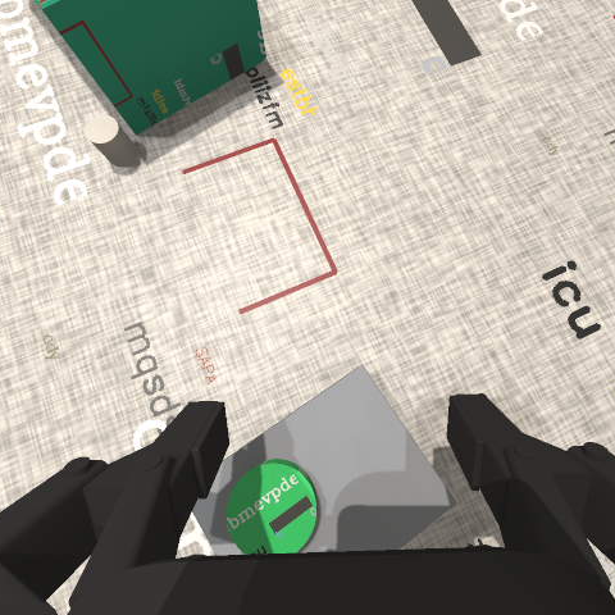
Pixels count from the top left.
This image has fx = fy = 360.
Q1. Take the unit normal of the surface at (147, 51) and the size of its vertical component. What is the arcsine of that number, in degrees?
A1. 0°

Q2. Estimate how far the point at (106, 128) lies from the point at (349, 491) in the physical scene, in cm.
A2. 20 cm

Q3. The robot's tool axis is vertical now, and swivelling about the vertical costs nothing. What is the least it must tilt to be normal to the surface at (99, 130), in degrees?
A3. 0°

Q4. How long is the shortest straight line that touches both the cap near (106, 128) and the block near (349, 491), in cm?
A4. 16 cm

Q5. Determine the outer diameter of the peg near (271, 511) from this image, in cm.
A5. 3 cm

